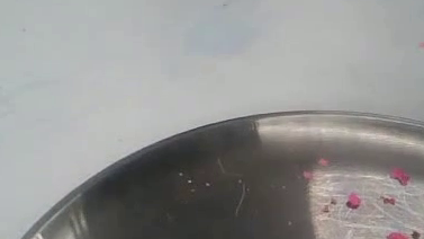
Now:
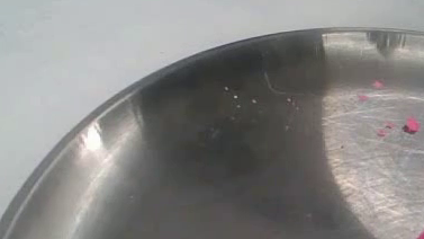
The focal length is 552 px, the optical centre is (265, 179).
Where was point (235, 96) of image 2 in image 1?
[189, 180]
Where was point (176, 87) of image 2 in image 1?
[132, 176]
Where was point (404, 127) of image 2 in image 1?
[347, 203]
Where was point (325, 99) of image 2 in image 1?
[274, 179]
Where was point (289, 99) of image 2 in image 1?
[240, 181]
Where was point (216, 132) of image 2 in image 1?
[170, 217]
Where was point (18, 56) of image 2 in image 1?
out of view
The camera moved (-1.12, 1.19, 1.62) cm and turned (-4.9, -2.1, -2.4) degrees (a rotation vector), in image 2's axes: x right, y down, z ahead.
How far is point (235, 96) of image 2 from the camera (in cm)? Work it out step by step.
Same point in image 1: (189, 180)
Lens distortion: small
With the camera's turn undone = (189, 180) rotated by (4.9, 2.1, 2.4) degrees = (210, 130)
Disparity in y = 130 - 96 = 34 px
Pixels from centre = 130 - 179 = -49 px
Depth = (focal length · move down - pixels from centre · move ahead) / disparity = (552 · 1.19 - (-49) · 1.62) / 34 = (656.88 - (-79.38)) / 34 = 736.26 / 34 = 21.7 cm
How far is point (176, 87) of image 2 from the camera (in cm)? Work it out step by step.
Same point in image 1: (132, 176)
Lens distortion: small
With the camera's turn undone = (132, 176) rotated by (4.9, 2.1, 2.4) degrees = (154, 124)
Disparity in y = 124 - 87 = 37 px
Pixels from centre = 124 - 179 = -55 px
Depth = (focal length · move down - pixels from centre · move ahead) / disparity = (552 · 1.19 - (-55) · 1.62) / 37 = (656.88 - (-89.1)) / 37 = 745.98 / 37 = 20.2 cm
